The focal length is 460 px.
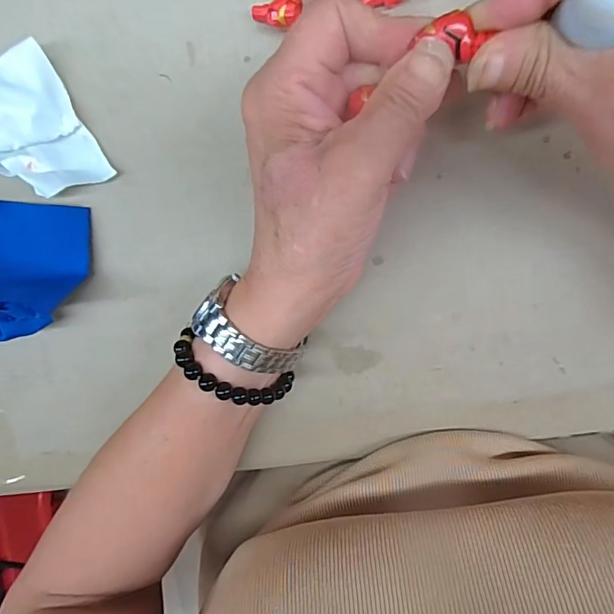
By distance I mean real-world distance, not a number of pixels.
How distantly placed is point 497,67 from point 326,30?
6.1 cm

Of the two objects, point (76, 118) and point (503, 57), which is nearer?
point (503, 57)

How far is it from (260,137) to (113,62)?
13.0 cm

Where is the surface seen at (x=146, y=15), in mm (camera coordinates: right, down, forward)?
(-82, -150, 241)

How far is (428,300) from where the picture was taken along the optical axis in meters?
0.249

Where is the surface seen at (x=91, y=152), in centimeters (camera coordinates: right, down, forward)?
(-11.2, -8.2, 24.9)

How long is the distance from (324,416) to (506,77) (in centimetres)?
18.9

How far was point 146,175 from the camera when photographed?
9.92 inches

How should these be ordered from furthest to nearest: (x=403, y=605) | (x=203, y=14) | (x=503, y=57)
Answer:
(x=203, y=14)
(x=403, y=605)
(x=503, y=57)

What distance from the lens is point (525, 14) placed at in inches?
5.65

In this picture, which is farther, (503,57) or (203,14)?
(203,14)

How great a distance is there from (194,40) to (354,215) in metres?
0.148

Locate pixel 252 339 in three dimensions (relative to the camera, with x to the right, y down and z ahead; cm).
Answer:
(-2.2, 1.4, 19.6)

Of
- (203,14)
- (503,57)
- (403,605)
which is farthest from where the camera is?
(203,14)

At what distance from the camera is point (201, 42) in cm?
24.1

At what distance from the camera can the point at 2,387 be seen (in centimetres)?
28.2

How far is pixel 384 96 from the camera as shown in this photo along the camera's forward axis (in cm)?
16.7

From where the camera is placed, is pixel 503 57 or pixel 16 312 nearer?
pixel 503 57

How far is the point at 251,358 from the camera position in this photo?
203 mm

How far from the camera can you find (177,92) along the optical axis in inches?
9.63

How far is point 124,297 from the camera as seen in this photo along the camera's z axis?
262 mm

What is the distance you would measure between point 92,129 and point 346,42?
151 millimetres

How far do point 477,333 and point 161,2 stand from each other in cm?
23.8
